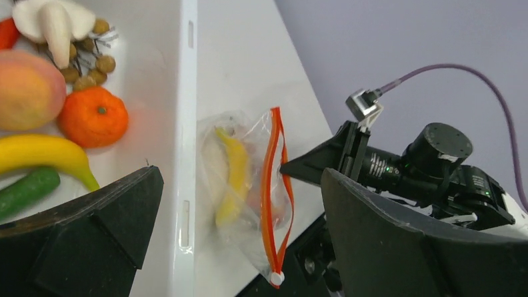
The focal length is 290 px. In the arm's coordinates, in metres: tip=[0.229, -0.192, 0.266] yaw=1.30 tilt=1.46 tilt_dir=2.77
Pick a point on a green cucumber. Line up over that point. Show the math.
Green cucumber: at (10, 193)
Where the gripper would land: (86, 241)
Error right in the image: about -0.081 m
Error up in the image: about 0.027 m
Image right, in the arm's axes = (cos(yaw), sin(yaw)) = (cos(1.30), sin(1.30)) = (0.267, 0.964)
Image up, in the arm's axes = (-sin(yaw), cos(yaw)) = (-0.964, 0.267)
Move = error right * image right + error up * image up = -0.081 * (0.267, 0.964) + 0.027 * (-0.964, 0.267) = (-0.048, -0.071) m
Goal = tip + move = (0.229, -0.192) + (-0.048, -0.071) = (0.181, -0.263) m
Distance to move = sqrt((-0.048)^2 + (-0.071)^2) = 0.086 m
Lined up before the move (within 0.02 m)? 0.086 >= 0.02, so no
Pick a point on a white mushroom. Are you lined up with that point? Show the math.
White mushroom: at (53, 20)
Where the gripper would land: (86, 241)
Error right in the image: about -0.112 m
Error up in the image: about 0.201 m
Image right, in the arm's axes = (cos(yaw), sin(yaw)) = (cos(1.30), sin(1.30)) = (0.267, 0.964)
Image up, in the arm's axes = (-sin(yaw), cos(yaw)) = (-0.964, 0.267)
Move = error right * image right + error up * image up = -0.112 * (0.267, 0.964) + 0.201 * (-0.964, 0.267) = (-0.224, -0.054) m
Goal = tip + move = (0.229, -0.192) + (-0.224, -0.054) = (0.005, -0.246) m
Distance to move = sqrt((-0.224)^2 + (-0.054)^2) = 0.230 m
Lined up (within 0.02 m)? 0.230 >= 0.02, so no
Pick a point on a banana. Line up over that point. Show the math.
Banana: at (23, 154)
Where the gripper would land: (86, 241)
Error right in the image: about -0.086 m
Error up in the image: about 0.062 m
Image right, in the arm's axes = (cos(yaw), sin(yaw)) = (cos(1.30), sin(1.30)) = (0.267, 0.964)
Image up, in the arm's axes = (-sin(yaw), cos(yaw)) = (-0.964, 0.267)
Move = error right * image right + error up * image up = -0.086 * (0.267, 0.964) + 0.062 * (-0.964, 0.267) = (-0.083, -0.066) m
Goal = tip + move = (0.229, -0.192) + (-0.083, -0.066) = (0.146, -0.258) m
Distance to move = sqrt((-0.083)^2 + (-0.066)^2) = 0.106 m
Lined up before the move (within 0.02 m)? 0.106 >= 0.02, so no
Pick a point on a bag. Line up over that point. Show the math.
Bag: at (243, 170)
Where the gripper would land: (86, 241)
Error right in the image: about 0.197 m
Error up in the image: about 0.140 m
Image right, in the arm's axes = (cos(yaw), sin(yaw)) = (cos(1.30), sin(1.30)) = (0.267, 0.964)
Image up, in the arm's axes = (-sin(yaw), cos(yaw)) = (-0.964, 0.267)
Move = error right * image right + error up * image up = 0.197 * (0.267, 0.964) + 0.140 * (-0.964, 0.267) = (-0.082, 0.227) m
Goal = tip + move = (0.229, -0.192) + (-0.082, 0.227) = (0.147, 0.035) m
Distance to move = sqrt((-0.082)^2 + 0.227^2) = 0.241 m
Lined up before the move (within 0.02 m)? 0.241 >= 0.02, so no
